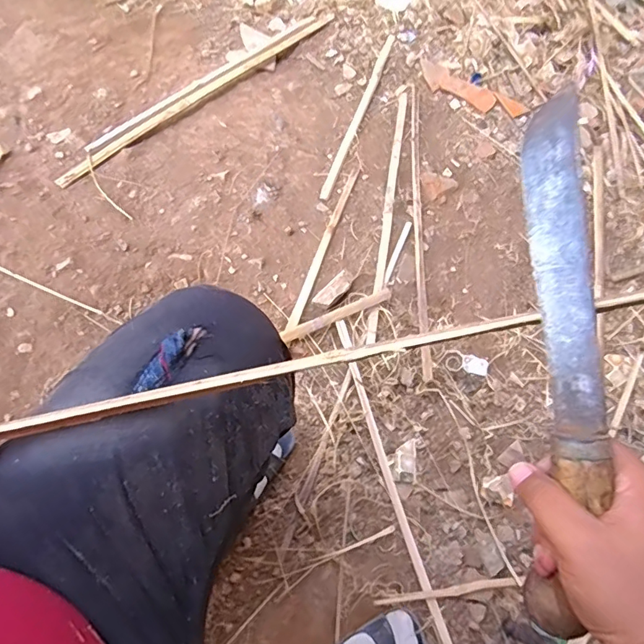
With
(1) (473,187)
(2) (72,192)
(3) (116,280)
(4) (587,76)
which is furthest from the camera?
(4) (587,76)

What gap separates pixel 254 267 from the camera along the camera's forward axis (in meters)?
0.966

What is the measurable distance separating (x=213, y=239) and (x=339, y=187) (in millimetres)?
313

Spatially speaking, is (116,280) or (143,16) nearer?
(116,280)

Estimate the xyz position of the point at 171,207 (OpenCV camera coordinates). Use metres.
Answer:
(-0.322, -0.244, 1.025)

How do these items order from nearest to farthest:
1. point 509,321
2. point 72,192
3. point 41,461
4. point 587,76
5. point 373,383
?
point 509,321 < point 41,461 < point 373,383 < point 72,192 < point 587,76

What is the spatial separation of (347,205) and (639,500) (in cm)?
89.0

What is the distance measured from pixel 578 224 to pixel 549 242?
1.9cm

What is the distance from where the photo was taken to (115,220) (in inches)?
39.55

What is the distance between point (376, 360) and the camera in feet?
2.758

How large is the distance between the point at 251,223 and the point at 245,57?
1.913 ft

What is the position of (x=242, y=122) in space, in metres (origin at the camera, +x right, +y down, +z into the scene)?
(-0.200, -0.501, 1.205)

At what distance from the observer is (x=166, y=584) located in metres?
0.370

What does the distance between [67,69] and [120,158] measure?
411 millimetres

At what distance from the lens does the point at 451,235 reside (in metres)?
1.069

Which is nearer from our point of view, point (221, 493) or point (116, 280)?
point (221, 493)

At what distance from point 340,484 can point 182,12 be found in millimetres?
1421

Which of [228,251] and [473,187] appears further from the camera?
[473,187]

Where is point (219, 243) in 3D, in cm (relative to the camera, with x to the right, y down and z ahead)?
(-21.2, -16.3, 98.9)

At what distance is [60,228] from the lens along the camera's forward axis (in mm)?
982

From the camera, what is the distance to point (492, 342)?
932 mm

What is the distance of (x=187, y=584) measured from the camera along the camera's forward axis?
15.08 inches

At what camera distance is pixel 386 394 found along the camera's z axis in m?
0.845
